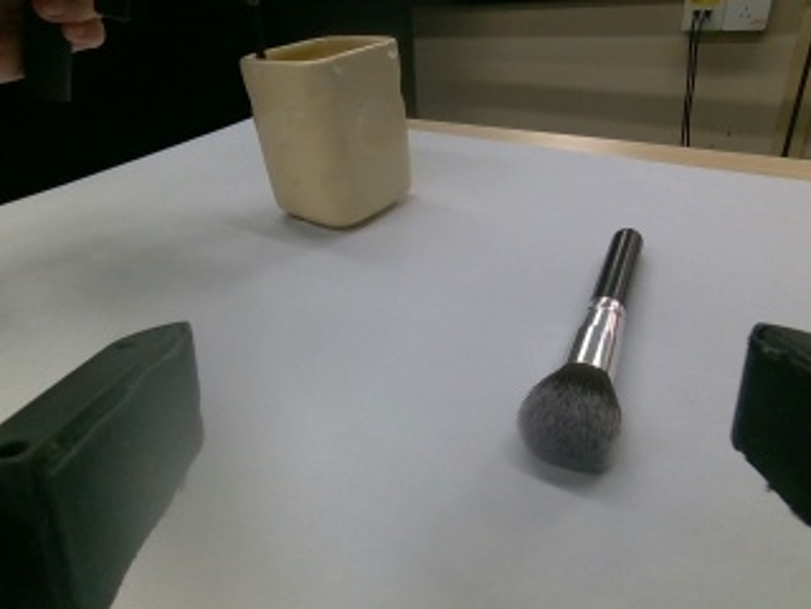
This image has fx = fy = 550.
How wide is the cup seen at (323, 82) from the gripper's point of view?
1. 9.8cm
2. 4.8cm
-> 1
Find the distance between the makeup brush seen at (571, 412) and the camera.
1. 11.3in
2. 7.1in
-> 2
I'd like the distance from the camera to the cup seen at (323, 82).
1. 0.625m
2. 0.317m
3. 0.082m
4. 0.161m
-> 2
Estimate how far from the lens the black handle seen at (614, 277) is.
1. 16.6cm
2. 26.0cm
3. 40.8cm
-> 2
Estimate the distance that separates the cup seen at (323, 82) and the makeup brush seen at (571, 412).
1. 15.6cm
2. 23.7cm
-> 2
